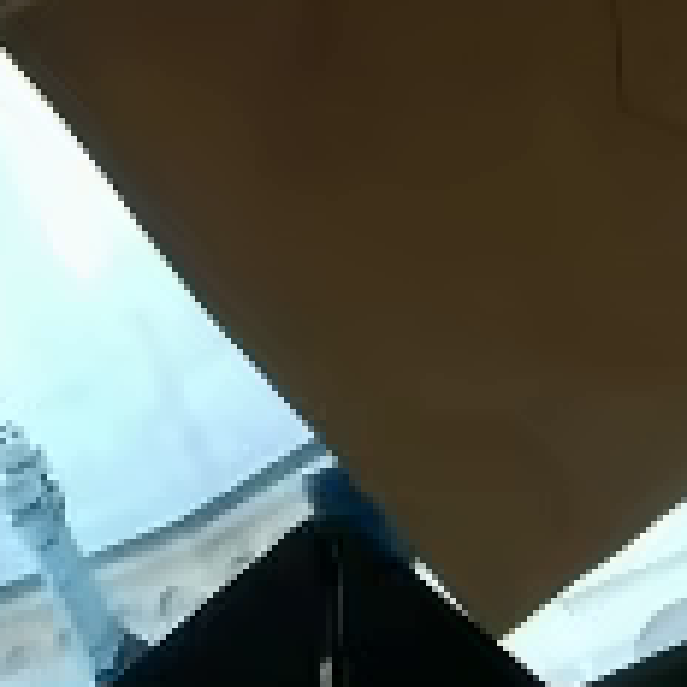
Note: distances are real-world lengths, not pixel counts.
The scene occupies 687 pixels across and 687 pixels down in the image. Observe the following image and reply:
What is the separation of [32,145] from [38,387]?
75mm

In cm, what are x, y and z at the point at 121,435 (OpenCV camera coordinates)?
(-6.9, 2.9, 43.9)

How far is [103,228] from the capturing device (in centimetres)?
42.5

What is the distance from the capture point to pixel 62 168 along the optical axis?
42.1 cm

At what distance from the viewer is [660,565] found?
0.448 meters

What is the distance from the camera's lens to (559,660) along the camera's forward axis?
45.3 centimetres

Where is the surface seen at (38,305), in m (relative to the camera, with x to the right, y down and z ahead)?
(-0.093, -0.012, 0.431)

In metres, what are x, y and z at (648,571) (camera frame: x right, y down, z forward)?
(0.095, 0.071, 0.448)

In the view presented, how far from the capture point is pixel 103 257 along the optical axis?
1.403 ft

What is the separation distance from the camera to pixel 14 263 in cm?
42.7

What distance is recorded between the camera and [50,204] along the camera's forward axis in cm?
42.3

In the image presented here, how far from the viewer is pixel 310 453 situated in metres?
0.441

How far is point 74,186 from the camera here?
0.422m
